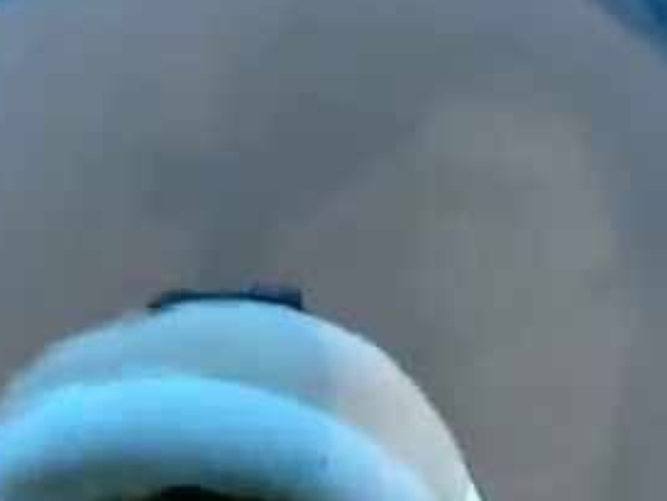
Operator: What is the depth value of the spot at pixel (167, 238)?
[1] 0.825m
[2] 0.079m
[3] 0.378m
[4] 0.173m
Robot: 4
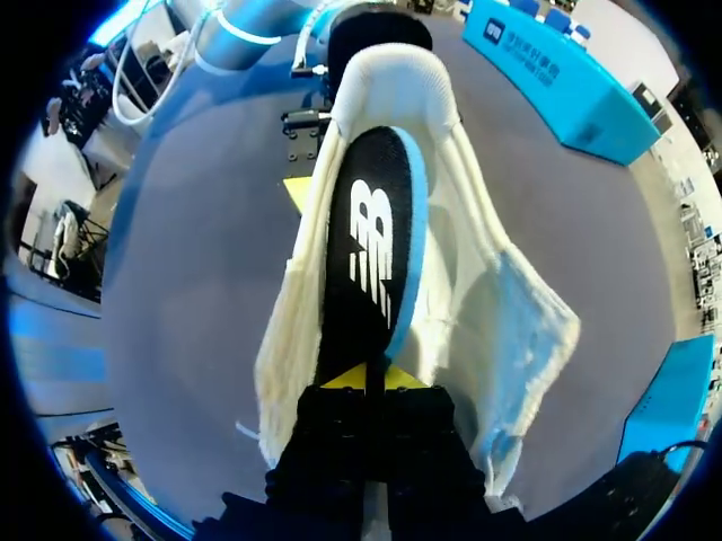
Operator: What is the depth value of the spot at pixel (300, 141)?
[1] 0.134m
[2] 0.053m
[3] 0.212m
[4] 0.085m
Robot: 1
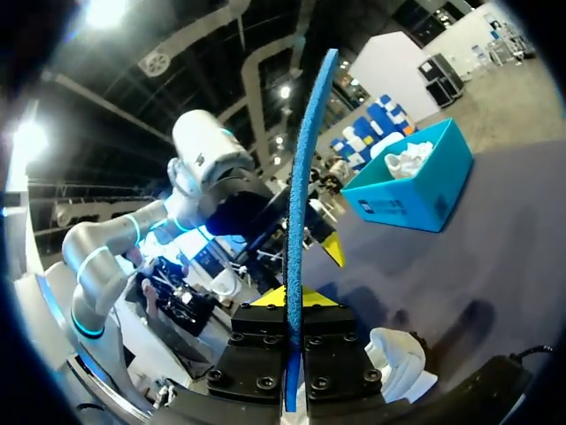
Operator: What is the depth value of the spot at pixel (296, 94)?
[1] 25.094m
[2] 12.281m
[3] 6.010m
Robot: 3
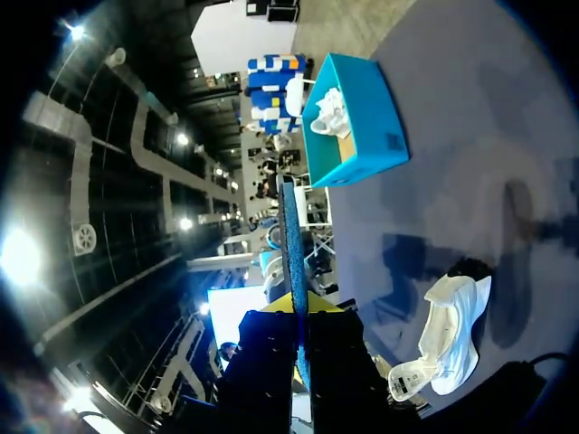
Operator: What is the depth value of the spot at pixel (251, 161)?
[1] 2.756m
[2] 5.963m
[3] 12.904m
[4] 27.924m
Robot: 2
